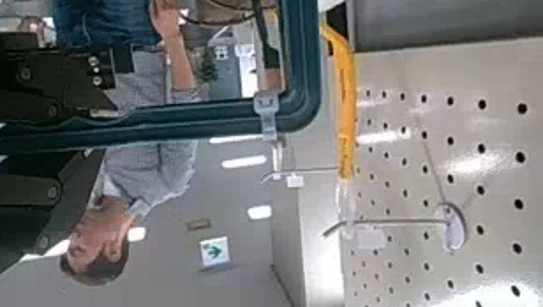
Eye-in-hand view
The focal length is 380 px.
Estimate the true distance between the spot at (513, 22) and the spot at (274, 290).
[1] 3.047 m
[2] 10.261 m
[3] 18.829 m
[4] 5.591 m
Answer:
1
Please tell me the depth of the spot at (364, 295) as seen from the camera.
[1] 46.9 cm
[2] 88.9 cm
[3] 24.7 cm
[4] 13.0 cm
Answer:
1
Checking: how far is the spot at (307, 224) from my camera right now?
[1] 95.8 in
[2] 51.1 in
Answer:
1
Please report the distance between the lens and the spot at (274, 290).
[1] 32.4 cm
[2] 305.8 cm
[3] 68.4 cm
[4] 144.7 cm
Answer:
2
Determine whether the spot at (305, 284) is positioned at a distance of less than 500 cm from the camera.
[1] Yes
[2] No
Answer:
1
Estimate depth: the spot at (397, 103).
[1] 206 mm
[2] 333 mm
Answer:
2
